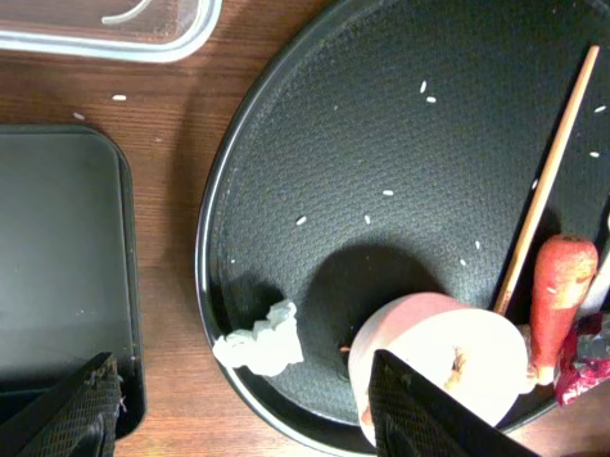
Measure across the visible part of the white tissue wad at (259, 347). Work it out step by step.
Physical span ~ 5.1 cm
Edges: (224, 366), (296, 328)
Span in pixels = sqrt((296 - 224)**2 + (366 - 328)**2) = 81 px
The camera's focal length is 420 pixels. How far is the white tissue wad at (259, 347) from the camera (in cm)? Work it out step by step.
Depth = focal length * physical span / span in pixels = 420 * 5.1 / 81 = 26.4 cm
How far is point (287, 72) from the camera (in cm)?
22.4
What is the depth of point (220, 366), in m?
0.269
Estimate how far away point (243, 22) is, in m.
0.223
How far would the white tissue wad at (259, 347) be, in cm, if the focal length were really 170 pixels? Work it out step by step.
Depth = focal length * physical span / span in pixels = 170 * 5.1 / 81 = 10.7 cm
